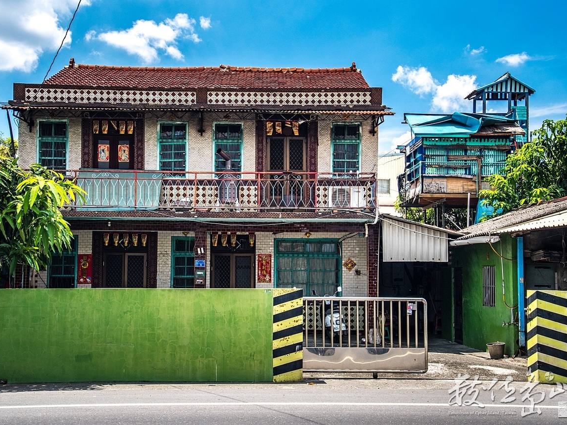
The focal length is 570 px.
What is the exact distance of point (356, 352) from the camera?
959 centimetres

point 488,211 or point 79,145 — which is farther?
point 488,211

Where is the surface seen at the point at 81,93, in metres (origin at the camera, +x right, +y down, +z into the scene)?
(-5.59, -3.29, 15.61)

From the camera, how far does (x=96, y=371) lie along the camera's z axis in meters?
8.71

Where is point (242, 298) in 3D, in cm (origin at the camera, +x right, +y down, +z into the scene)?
(-65, 137, 897)

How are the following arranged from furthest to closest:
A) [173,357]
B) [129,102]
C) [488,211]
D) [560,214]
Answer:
[488,211]
[129,102]
[560,214]
[173,357]

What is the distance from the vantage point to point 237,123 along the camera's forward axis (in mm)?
16308

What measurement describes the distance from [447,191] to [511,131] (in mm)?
3084

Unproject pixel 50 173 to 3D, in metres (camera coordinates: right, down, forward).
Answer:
(-5.24, -0.88, 12.71)

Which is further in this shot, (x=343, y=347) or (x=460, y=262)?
(x=460, y=262)

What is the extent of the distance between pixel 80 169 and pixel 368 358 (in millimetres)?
10168

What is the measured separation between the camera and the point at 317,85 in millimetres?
17662

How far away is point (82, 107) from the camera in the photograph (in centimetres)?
1542

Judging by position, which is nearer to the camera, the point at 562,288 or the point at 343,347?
the point at 343,347

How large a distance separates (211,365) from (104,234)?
8255 millimetres

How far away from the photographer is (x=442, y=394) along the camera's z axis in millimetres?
8182

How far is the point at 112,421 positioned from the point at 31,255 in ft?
15.8

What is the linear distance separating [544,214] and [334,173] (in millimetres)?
5279

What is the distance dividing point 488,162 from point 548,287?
763 cm

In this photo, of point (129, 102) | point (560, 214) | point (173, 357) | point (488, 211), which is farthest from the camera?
point (488, 211)

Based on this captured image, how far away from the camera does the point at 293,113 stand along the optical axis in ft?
52.1

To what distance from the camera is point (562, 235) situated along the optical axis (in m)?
12.3

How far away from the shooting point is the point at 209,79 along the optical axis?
18.0 metres
